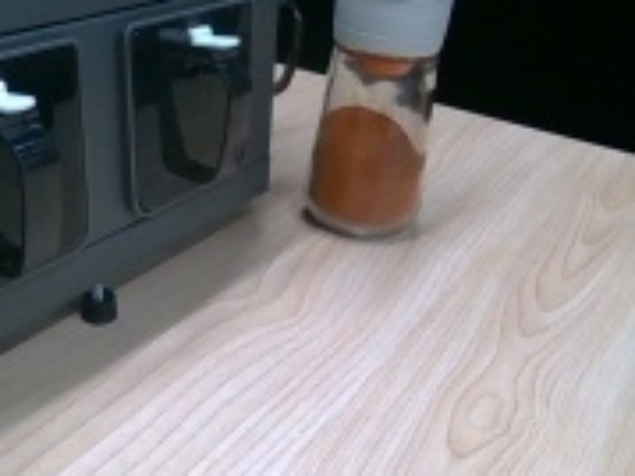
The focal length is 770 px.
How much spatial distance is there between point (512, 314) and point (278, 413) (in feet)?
0.473

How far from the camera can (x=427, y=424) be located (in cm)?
29.8

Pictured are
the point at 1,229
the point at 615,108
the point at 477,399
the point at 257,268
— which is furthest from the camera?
the point at 615,108

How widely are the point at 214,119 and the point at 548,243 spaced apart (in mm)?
218

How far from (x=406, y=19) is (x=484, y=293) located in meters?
0.139

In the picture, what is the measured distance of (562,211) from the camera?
19.93 inches

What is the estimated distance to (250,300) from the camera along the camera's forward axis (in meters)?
0.363

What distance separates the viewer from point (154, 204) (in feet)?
1.119

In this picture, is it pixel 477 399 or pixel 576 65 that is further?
pixel 576 65

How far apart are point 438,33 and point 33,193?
0.750 feet

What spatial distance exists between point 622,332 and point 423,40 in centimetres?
16.9

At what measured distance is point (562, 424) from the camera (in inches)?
12.25

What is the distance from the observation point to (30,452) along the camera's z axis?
250 mm

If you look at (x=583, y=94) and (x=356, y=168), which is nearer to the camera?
(x=356, y=168)

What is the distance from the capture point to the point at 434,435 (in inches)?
11.55

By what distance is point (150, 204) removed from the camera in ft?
1.113

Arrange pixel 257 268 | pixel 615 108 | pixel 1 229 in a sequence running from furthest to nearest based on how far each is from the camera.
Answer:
pixel 615 108
pixel 257 268
pixel 1 229

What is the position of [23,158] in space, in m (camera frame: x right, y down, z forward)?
(-0.095, -0.026, 0.241)

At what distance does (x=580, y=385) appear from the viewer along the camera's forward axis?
33.7 centimetres

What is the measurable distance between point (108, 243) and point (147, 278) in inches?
1.66

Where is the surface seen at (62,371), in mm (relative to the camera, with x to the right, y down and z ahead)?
(-101, 53, 293)

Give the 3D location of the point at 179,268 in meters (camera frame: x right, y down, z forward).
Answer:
(-0.070, 0.015, 0.379)
